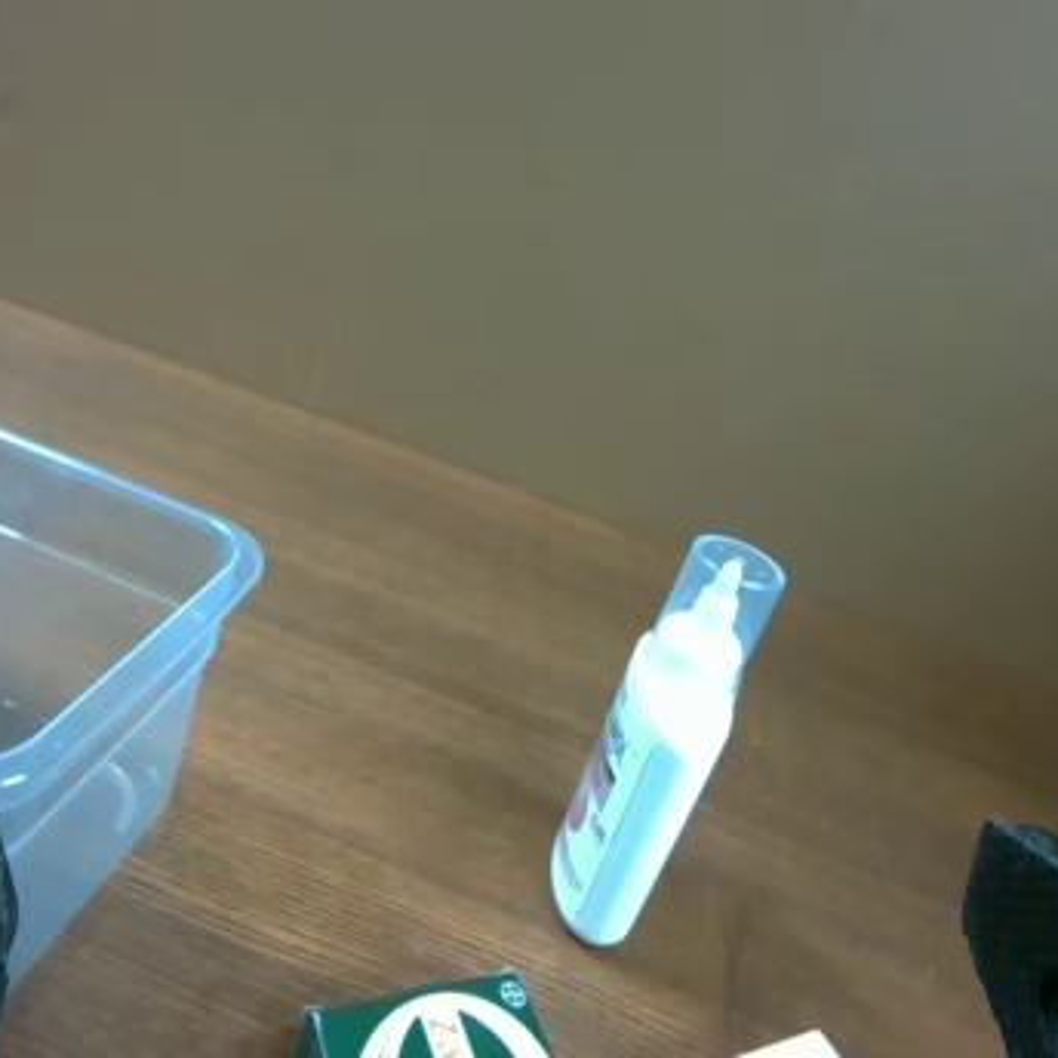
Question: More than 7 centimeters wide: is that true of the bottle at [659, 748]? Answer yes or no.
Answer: No.

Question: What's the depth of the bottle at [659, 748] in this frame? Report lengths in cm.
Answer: I'd say 29.7 centimeters.

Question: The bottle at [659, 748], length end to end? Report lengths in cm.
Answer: Approximately 14.1 centimeters.

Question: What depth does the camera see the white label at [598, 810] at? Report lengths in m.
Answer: It's about 0.323 meters away.

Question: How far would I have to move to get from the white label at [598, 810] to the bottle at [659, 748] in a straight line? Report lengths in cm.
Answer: About 4.0 centimeters.

